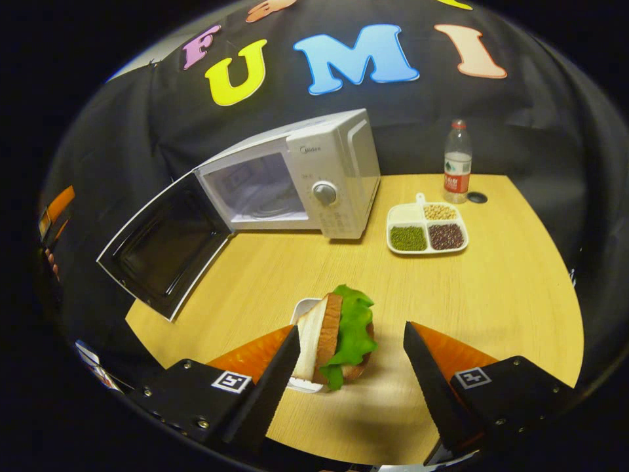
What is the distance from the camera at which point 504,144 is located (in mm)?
355

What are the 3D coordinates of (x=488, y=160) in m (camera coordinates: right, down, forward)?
(0.494, -0.263, 0.413)

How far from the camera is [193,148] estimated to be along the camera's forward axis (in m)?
0.747

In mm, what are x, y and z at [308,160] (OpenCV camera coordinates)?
(-13, -135, 311)

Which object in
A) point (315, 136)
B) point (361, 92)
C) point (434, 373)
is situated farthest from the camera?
point (361, 92)

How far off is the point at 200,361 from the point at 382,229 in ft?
1.604

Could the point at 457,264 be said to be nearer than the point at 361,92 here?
Yes

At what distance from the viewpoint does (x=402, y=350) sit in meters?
0.214

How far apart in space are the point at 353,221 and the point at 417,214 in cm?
14.4

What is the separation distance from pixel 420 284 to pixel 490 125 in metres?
0.552

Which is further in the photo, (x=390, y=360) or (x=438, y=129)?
(x=438, y=129)

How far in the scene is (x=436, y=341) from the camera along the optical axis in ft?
0.316

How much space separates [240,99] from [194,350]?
83.6 cm

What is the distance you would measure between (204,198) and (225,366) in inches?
20.85

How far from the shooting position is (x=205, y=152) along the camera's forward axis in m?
0.750

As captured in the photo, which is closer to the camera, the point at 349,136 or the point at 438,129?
the point at 349,136

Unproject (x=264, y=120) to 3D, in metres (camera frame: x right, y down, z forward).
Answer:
(-0.189, -0.440, 0.600)

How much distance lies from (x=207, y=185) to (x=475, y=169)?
0.762 m

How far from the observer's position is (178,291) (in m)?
0.433

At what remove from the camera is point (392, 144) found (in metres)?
0.522

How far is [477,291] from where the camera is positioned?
0.749 feet

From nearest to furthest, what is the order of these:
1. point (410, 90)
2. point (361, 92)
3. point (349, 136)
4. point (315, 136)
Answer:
point (315, 136), point (349, 136), point (410, 90), point (361, 92)

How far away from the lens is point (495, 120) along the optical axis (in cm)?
32.6
